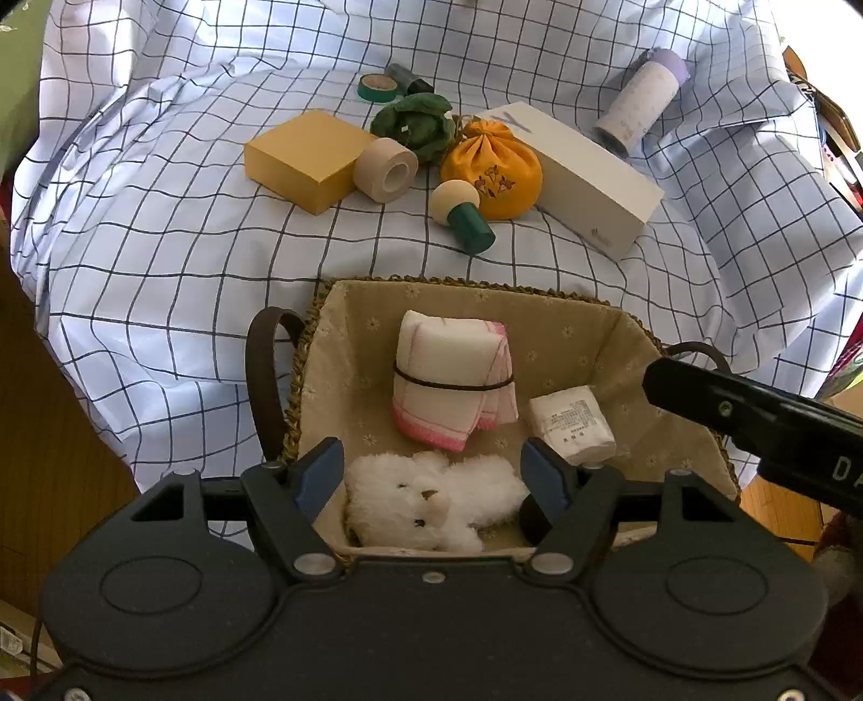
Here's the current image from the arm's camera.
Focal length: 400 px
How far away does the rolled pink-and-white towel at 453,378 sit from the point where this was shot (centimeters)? 23.2 centimeters
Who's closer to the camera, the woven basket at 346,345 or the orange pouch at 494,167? the woven basket
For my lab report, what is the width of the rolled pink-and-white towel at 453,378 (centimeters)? 7.5 centimeters
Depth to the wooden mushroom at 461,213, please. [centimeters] 26.6 centimeters
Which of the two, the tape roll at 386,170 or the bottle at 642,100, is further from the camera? the bottle
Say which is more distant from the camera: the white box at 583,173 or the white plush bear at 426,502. the white box
